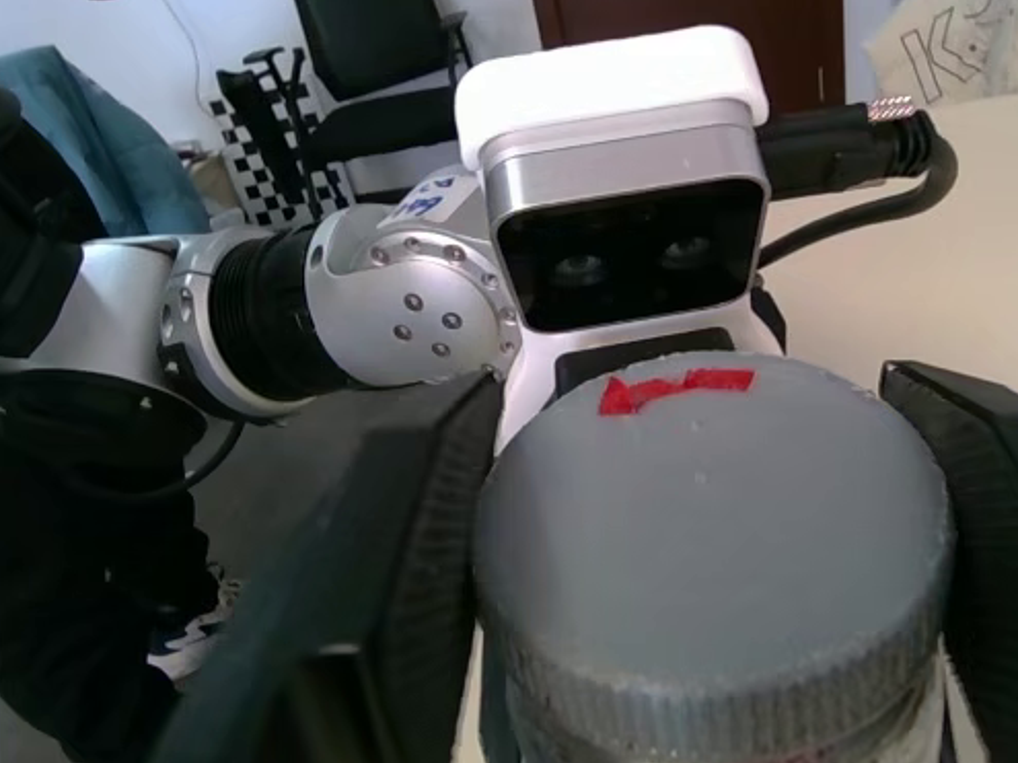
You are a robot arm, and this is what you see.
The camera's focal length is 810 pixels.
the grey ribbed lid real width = 4.3 cm
